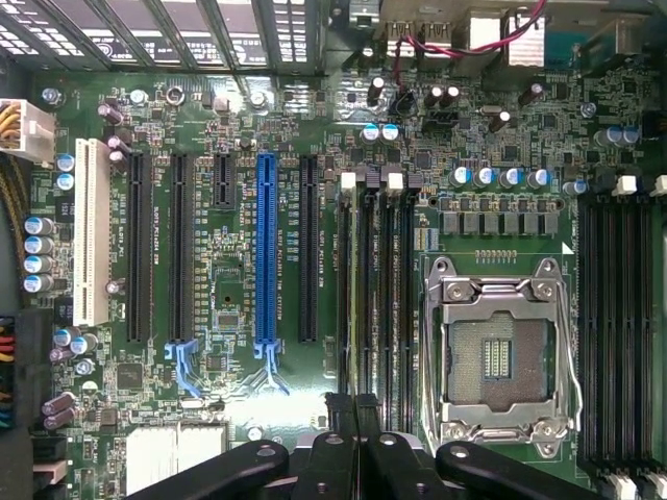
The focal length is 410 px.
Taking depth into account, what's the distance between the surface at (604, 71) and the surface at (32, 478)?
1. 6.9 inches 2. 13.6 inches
2.
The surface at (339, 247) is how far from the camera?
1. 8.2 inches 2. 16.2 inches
1.
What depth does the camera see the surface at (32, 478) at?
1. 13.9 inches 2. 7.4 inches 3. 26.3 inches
2.
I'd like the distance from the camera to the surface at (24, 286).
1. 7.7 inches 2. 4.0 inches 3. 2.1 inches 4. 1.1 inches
1.
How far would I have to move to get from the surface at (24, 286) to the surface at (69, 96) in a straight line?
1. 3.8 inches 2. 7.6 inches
1.
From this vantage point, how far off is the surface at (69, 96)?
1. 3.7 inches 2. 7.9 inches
2.
